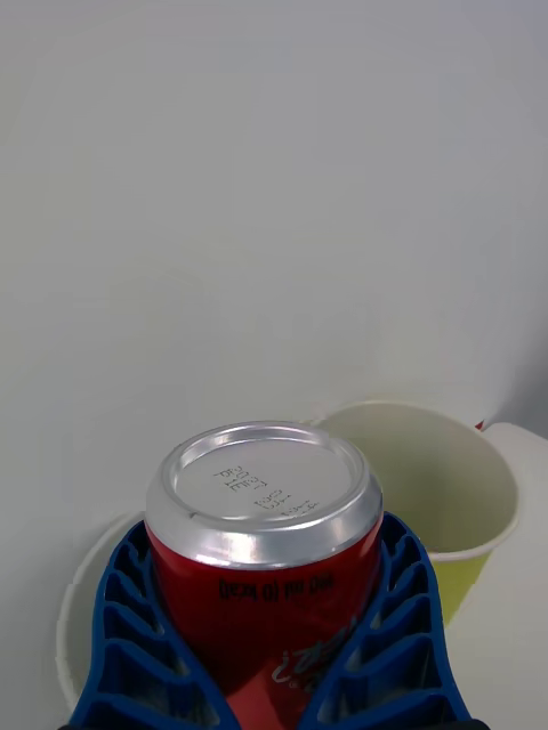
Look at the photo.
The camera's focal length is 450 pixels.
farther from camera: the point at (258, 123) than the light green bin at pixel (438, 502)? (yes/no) No
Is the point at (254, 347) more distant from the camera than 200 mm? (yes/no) Yes
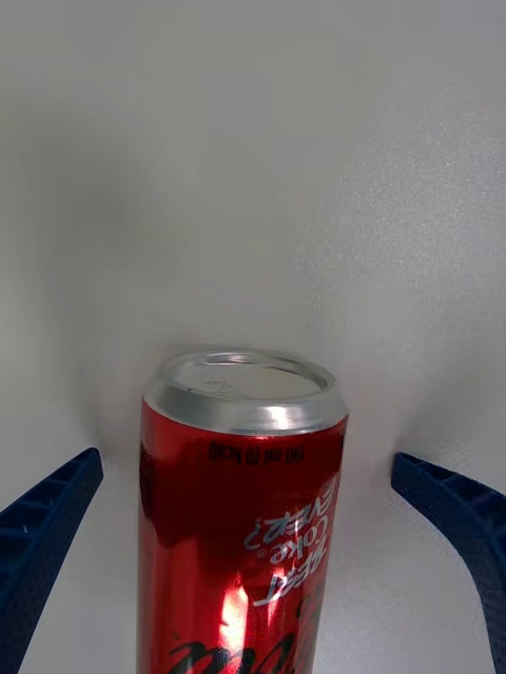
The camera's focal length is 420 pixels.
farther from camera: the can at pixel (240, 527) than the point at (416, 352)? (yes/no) No
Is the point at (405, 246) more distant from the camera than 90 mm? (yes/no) Yes
